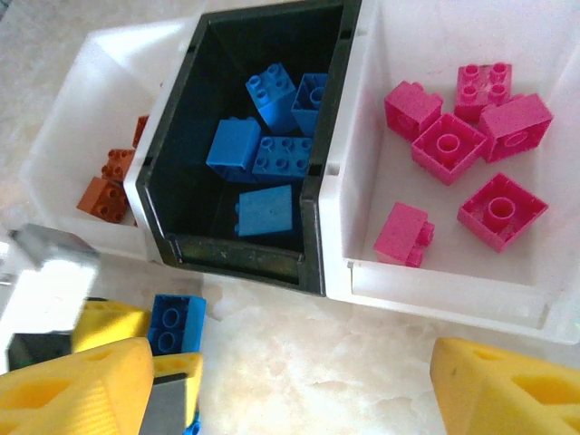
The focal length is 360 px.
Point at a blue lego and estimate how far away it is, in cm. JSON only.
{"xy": [273, 90], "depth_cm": 26.1}
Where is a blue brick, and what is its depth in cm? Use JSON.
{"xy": [236, 140], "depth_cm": 26.4}
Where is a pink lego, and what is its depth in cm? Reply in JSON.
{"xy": [502, 210], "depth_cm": 20.2}
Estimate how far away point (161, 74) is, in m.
0.324
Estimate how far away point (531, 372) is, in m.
0.071
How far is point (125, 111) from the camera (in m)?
0.341
